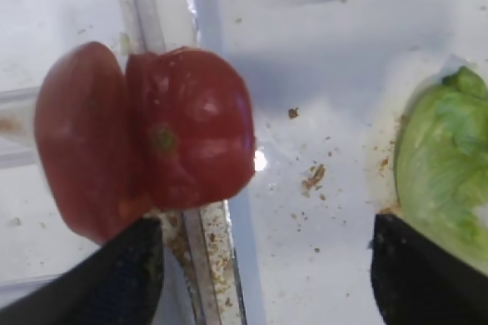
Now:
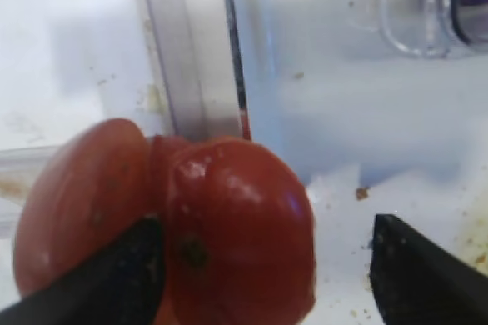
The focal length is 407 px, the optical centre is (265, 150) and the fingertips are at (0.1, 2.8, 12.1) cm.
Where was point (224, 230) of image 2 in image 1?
[186, 115]
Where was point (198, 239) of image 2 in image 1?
[167, 127]
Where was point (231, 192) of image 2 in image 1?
[190, 86]
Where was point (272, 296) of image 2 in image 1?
[223, 164]
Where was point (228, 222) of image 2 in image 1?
[190, 109]
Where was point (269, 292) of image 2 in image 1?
[221, 161]
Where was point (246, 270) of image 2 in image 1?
[204, 145]
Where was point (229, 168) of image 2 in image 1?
[188, 68]
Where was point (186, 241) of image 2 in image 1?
[157, 130]
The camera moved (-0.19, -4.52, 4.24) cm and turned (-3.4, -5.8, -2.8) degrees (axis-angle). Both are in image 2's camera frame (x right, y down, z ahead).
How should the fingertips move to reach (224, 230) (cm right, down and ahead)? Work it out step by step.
Match in image 1: (186, 115)
Lens distortion: small
With the camera's turn undone = (186, 115) rotated by (3.4, 5.8, 2.8) degrees = (230, 88)
Shift in y = 88 − 230 = -142 px
Pixels from centre = 88 − 150 = -62 px
Depth = (focal length × move down − pixels from centre × move ahead) ÷ shift = (407 × (-4.52) − (-62) × 4.24) ÷ (-142) = (-1839.64 − (-262.88)) ÷ (-142) = -1576.76 ÷ (-142) = 11.1 cm
Right of the camera = (x − centre x) × depth ÷ focal length = (224 − 265) × 11.1 ÷ 407 = -1.1 cm
Down from the camera = (y − centre y) × depth ÷ focal length = (230 − 150) × 11.1 ÷ 407 = 2.2 cm
From the fingertips = (right, down, depth) − fingertips = (-1.1, 2.2, 11.1) − (0.1, 2.8, 12.1) = (-1.2, -0.6, -1.0) cm
Would closing now pinch that exact spot? yes
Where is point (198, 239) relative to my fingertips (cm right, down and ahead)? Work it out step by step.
Match in image 1: (167, 127)
Lens distortion: small
With the camera's turn undone = (167, 127) rotated by (3.4, 5.8, 2.8) degrees = (211, 100)
Shift in y = 100 − 239 = -139 px
Pixels from centre = 100 − 150 = -50 px
Depth = (focal length × move down − pixels from centre × move ahead) ÷ shift = (407 × (-4.52) − (-50) × 4.24) ÷ (-139) = (-1839.64 − (-212)) ÷ (-139) = -1627.64 ÷ (-139) = 11.7 cm
Right of the camera = (x − centre x) × depth ÷ focal length = (198 − 265) × 11.7 ÷ 407 = -1.9 cm
Down from the camera = (y − centre y) × depth ÷ focal length = (239 − 150) × 11.7 ÷ 407 = 2.6 cm
From the fingertips = (right, down, depth) − fingertips = (-1.9, 2.6, 11.7) − (0.1, 2.8, 12.1) = (-2.0, -0.2, -0.4) cm
Would closing now pinch that exact spot? maybe
